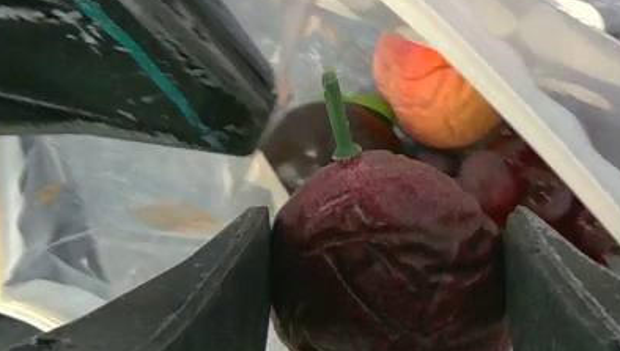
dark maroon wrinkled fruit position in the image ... column 391, row 276
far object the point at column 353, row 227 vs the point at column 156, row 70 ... The point at column 353, row 227
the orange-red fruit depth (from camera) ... 0.270 metres
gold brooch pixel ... Not in frame
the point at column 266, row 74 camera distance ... 0.123 metres
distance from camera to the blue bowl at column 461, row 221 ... Not in this picture
